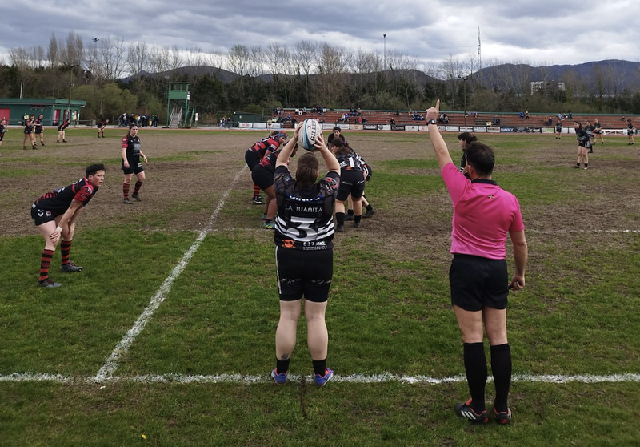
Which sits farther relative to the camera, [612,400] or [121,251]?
[121,251]

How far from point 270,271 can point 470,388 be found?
4472 millimetres

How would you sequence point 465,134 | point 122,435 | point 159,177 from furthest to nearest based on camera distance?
1. point 159,177
2. point 465,134
3. point 122,435

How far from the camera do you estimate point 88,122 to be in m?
65.1

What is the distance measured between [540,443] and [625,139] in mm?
47706

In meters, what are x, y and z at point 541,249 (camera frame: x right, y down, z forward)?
(4.35, 0.51, 9.25)

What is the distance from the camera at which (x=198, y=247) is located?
921 cm

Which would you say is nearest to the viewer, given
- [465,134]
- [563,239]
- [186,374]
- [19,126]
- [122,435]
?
[122,435]

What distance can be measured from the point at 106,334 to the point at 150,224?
5.77 m

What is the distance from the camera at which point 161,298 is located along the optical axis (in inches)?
264

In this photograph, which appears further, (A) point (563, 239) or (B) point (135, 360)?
(A) point (563, 239)

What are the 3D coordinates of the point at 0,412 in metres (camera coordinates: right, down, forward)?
(-2.76, 1.62, 4.05)

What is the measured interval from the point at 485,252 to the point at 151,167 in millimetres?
18782

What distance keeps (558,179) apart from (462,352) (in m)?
15.0

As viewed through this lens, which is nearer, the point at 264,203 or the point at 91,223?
the point at 91,223

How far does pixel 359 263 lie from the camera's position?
8.34 m

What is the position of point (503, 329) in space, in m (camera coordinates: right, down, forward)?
(1.53, 0.88, 3.92)

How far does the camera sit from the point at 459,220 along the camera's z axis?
3.93 meters

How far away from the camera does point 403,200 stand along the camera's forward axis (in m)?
14.1

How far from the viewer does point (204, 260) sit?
8.42 metres

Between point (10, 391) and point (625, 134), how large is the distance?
209 feet

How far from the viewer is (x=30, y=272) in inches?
303

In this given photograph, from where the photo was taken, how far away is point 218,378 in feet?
15.3
